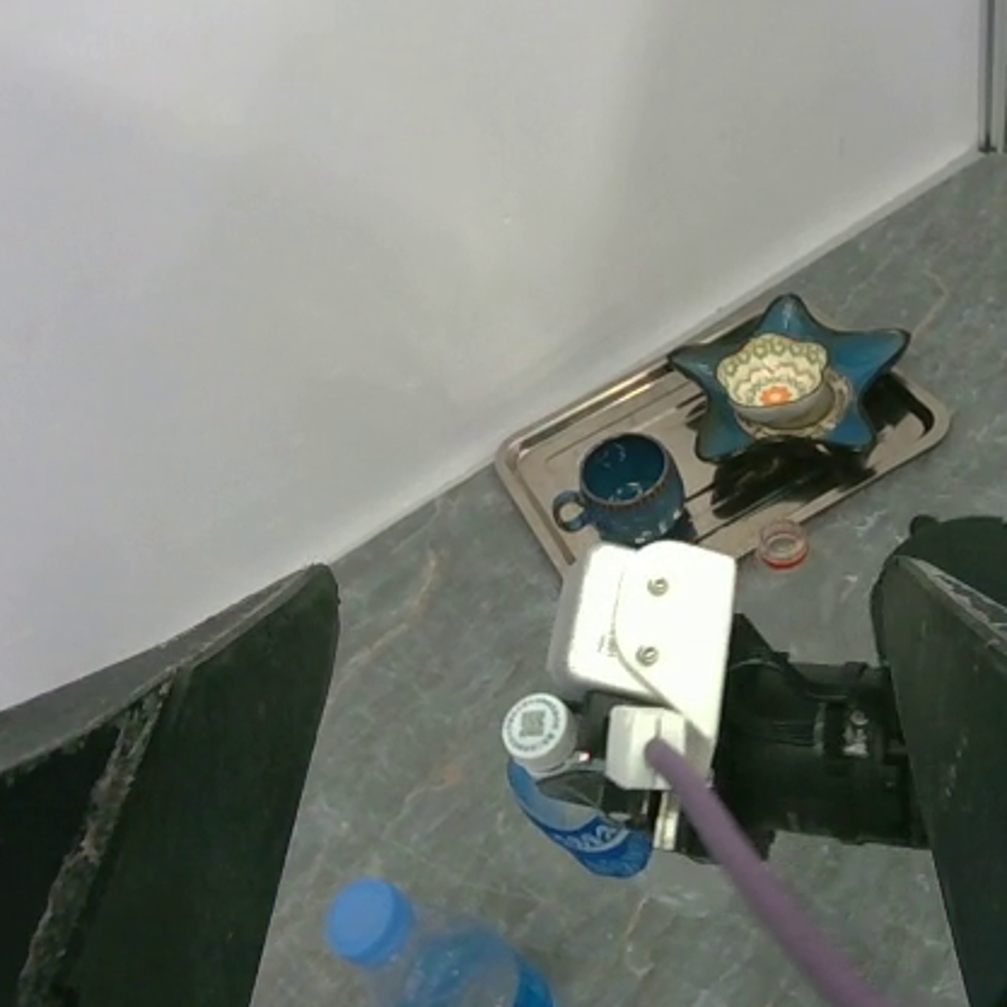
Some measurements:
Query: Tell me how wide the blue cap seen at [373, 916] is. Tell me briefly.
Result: The true width of the blue cap seen at [373, 916] is 35mm.
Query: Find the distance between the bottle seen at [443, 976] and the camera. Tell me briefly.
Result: From the viewpoint of this photo, the bottle seen at [443, 976] is 418mm away.
